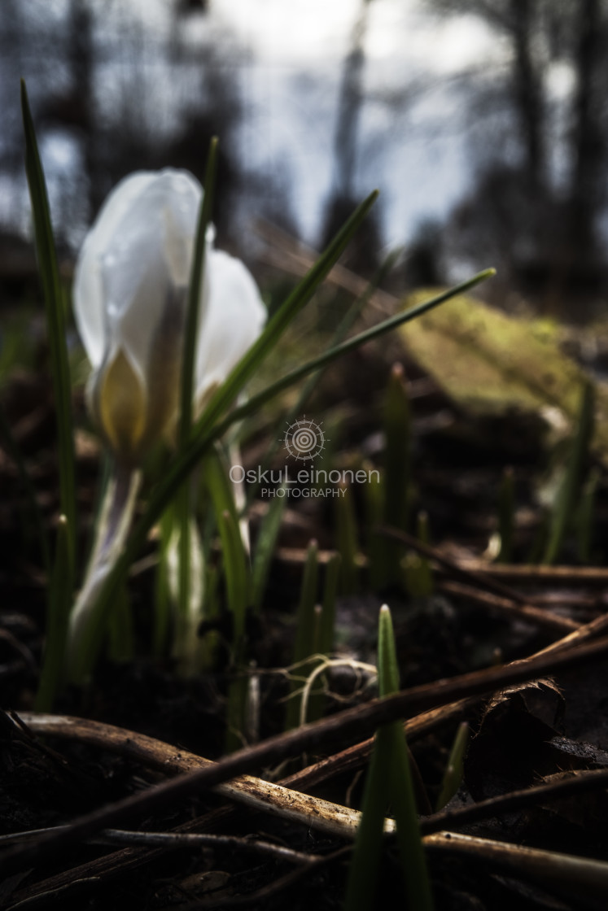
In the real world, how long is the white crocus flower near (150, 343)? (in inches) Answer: 3.7
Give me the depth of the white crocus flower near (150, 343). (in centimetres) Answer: 14.6
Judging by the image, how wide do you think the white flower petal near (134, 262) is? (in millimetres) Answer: 20
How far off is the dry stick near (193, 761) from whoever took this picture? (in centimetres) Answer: 11.3
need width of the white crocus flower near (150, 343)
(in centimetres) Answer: 2.9
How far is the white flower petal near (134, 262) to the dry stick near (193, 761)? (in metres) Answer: 0.084
